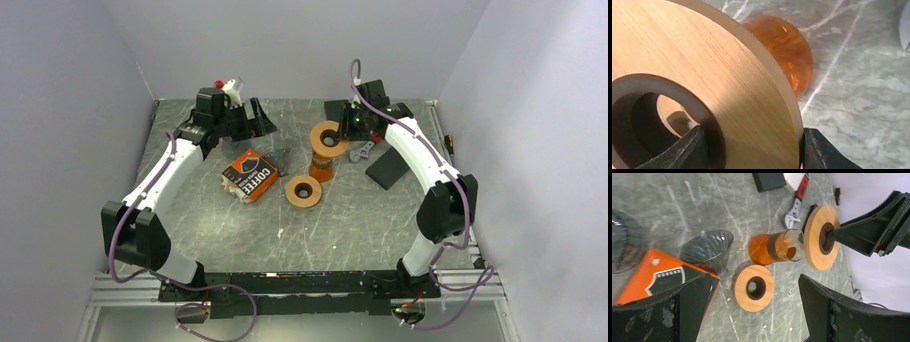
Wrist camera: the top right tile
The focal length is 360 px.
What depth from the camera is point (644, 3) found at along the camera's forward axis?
12.6cm

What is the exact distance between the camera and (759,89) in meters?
0.127

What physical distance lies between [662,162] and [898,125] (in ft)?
0.844

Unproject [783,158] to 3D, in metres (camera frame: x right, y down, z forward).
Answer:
(0.009, 0.028, 0.136)

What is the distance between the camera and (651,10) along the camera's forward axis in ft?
0.416

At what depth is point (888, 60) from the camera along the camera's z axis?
0.989ft

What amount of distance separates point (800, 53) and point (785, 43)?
16 mm

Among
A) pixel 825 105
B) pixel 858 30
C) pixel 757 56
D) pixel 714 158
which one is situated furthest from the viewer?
pixel 825 105

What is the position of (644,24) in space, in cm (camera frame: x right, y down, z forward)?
(-4.2, -2.2, 13.0)

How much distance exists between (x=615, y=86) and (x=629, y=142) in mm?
31

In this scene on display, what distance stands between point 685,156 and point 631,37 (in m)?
0.053

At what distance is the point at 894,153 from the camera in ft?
1.037

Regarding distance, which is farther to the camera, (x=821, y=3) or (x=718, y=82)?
(x=821, y=3)

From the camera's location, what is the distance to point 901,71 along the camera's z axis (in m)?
0.300

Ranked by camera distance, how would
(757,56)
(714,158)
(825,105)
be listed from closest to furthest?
(757,56) < (714,158) < (825,105)

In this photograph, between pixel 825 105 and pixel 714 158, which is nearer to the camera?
pixel 714 158

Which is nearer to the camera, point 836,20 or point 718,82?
point 718,82

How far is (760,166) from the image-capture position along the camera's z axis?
14.1 cm

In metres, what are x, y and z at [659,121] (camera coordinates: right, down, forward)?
(-0.049, 0.018, 0.173)

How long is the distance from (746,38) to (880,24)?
205mm

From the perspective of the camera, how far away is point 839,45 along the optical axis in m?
0.313

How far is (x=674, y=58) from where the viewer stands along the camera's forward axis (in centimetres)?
13.2

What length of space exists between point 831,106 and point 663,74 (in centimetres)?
21.7
